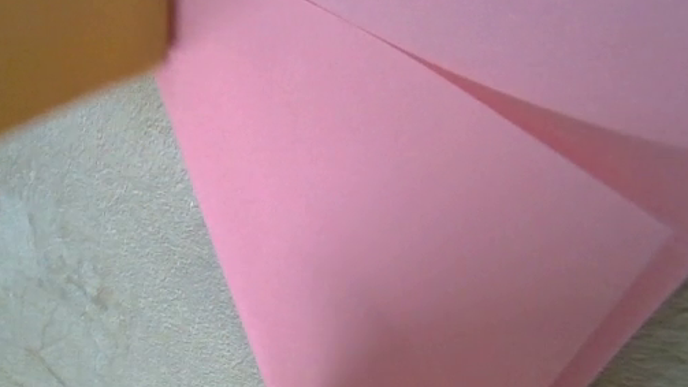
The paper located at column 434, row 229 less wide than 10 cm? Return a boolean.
True
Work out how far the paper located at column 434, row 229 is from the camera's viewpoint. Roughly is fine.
7 cm.
